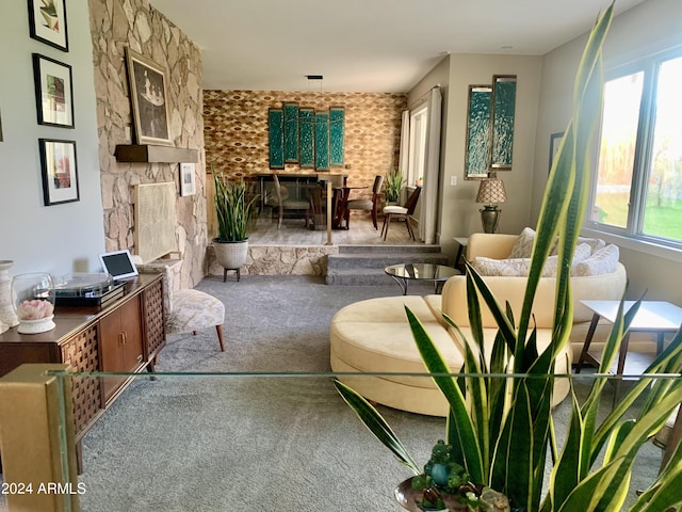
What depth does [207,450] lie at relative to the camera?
2.20 metres

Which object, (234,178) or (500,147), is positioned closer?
(500,147)

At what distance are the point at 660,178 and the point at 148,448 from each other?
3978 mm

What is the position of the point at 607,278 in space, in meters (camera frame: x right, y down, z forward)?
(1.71, 0.15, 3.05)

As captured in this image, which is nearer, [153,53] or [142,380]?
[142,380]

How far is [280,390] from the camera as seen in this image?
1762 millimetres

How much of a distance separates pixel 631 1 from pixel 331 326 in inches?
138

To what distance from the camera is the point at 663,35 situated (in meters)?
3.58

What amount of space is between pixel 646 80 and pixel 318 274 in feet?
13.1

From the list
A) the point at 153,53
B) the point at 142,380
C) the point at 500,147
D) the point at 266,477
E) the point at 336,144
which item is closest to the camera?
the point at 266,477

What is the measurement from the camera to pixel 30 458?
729mm

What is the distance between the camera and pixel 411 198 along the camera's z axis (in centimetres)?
682

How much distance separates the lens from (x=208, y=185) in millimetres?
7281

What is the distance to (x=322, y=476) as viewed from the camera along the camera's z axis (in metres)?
2.01

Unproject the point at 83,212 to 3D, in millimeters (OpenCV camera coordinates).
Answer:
(-1586, -266, 2930)

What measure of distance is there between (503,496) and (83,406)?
4.96 ft

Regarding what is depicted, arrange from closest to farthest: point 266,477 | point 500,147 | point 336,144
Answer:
point 266,477 → point 500,147 → point 336,144

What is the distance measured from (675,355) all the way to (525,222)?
17.9ft

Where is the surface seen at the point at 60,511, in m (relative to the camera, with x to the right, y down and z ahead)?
(-0.44, 0.40, 0.75)

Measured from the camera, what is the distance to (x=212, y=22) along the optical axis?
463 centimetres

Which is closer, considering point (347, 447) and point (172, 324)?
point (347, 447)

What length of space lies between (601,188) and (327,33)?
313 cm

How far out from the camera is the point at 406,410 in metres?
2.47
